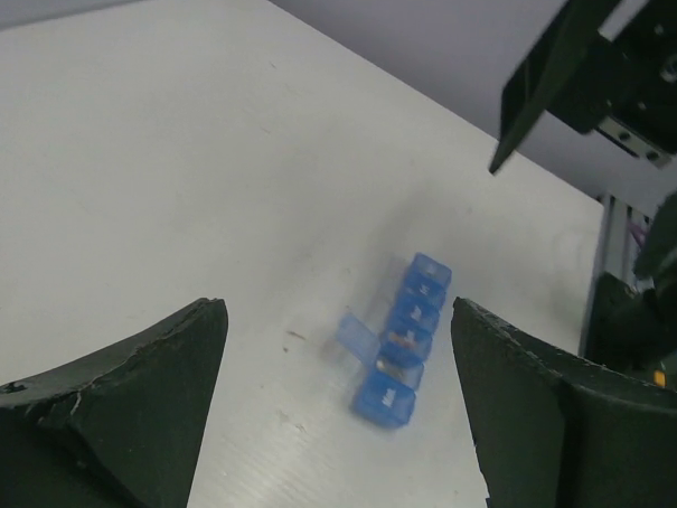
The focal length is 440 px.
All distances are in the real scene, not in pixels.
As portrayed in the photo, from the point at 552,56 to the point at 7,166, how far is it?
419 millimetres

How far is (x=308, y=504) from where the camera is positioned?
0.280 metres

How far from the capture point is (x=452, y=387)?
37.0 centimetres

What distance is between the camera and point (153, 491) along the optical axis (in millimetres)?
94

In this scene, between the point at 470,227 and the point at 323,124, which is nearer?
the point at 470,227

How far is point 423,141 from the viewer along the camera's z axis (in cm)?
59.9

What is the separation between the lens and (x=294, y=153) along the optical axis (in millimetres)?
499

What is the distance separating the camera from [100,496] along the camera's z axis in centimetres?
7.5

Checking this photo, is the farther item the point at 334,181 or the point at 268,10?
the point at 268,10

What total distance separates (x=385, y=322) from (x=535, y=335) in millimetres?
165

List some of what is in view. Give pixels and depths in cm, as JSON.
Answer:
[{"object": "strip", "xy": [406, 341], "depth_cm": 35.8}]

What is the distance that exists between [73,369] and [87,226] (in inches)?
12.46

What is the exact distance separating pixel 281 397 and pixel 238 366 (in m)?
0.039

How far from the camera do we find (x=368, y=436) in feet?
1.052

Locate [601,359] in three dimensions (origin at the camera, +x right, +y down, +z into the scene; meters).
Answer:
(0.265, 0.106, 0.438)

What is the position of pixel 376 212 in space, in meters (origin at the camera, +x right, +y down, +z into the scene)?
(0.041, -0.046, 0.480)

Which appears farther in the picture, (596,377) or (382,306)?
(382,306)

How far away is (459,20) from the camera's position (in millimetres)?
646
